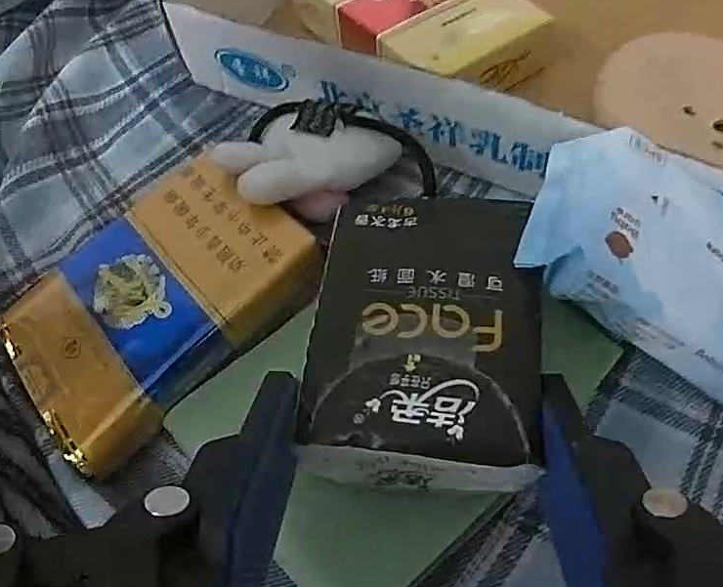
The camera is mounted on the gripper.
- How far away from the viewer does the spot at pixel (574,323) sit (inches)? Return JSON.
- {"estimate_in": 6}
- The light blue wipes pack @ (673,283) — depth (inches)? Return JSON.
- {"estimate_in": 5}
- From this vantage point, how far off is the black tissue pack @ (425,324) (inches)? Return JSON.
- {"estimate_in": 5}
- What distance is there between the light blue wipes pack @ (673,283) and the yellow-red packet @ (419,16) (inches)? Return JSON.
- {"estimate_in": 5}
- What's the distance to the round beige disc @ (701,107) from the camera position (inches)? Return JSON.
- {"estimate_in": 6}
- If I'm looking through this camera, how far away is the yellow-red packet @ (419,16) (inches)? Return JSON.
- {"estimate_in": 7}
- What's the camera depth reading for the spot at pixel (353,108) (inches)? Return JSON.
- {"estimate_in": 7}
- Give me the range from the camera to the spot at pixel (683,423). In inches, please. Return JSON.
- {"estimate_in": 5}
